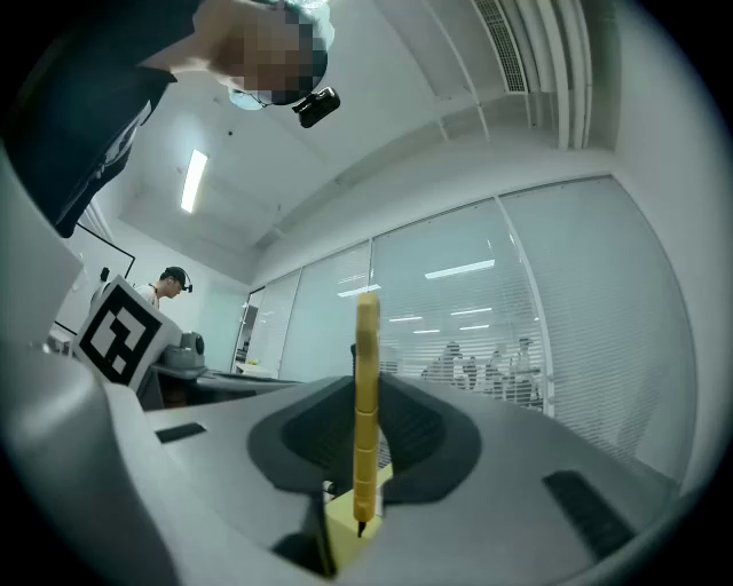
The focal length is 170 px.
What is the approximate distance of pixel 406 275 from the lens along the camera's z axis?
1.192 metres

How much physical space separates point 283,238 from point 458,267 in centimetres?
302.8

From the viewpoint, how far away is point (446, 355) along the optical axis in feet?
2.791

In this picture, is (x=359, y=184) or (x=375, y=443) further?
(x=359, y=184)

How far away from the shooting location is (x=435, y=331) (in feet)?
3.063

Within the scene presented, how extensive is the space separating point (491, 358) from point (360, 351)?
0.915 meters

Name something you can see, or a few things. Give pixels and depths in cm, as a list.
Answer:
- yellow utility knife (364, 402): 9.6 cm

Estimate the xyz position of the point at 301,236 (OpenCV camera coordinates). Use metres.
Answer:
(-1.003, -0.833, 2.504)

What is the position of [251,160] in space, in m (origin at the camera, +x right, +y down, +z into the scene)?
(-1.536, -1.726, 1.722)

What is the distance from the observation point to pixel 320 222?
2.301 metres

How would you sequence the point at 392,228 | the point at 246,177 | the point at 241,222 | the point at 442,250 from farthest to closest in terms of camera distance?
the point at 241,222
the point at 246,177
the point at 392,228
the point at 442,250

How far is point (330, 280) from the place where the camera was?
165.8 cm

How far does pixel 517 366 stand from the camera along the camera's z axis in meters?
0.624

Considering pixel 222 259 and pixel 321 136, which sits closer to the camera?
pixel 321 136

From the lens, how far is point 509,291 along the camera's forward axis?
2.509 ft

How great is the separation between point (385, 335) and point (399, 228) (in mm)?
880

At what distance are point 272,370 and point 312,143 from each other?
2.637 meters

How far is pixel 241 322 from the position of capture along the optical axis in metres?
2.902
